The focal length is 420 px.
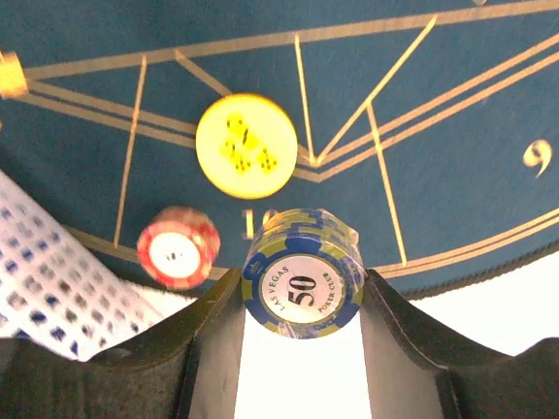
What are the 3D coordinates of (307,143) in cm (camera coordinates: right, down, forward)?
(1.4, -3.3, 21.1)

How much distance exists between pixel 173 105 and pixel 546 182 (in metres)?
0.192

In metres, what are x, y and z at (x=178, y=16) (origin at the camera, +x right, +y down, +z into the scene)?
(-0.045, -0.087, 0.194)

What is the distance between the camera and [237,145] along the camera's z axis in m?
0.210

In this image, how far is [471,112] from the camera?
0.193 metres

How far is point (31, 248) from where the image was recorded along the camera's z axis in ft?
0.686

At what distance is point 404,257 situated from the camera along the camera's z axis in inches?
9.07

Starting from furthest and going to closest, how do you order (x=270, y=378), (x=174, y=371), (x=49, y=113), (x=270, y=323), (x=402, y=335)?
(x=270, y=378) > (x=49, y=113) > (x=270, y=323) > (x=402, y=335) > (x=174, y=371)

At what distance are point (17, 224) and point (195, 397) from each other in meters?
0.190

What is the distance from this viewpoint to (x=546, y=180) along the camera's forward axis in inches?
7.94

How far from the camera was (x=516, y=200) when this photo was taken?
20.8 centimetres

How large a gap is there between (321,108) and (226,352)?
144 mm

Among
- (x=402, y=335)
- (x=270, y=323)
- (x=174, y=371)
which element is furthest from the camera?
(x=270, y=323)

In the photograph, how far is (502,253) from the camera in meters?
0.222

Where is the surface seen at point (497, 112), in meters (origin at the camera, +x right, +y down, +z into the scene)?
(0.104, -0.046, 0.192)

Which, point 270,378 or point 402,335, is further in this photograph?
point 270,378

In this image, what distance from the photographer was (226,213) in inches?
9.18

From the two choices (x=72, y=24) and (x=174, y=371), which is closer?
(x=174, y=371)

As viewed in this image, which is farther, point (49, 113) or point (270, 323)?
point (49, 113)

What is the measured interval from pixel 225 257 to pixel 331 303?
123 millimetres

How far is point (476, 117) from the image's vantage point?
0.194 metres

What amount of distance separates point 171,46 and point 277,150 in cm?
6.9

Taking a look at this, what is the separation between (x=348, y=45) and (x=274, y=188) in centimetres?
7.8
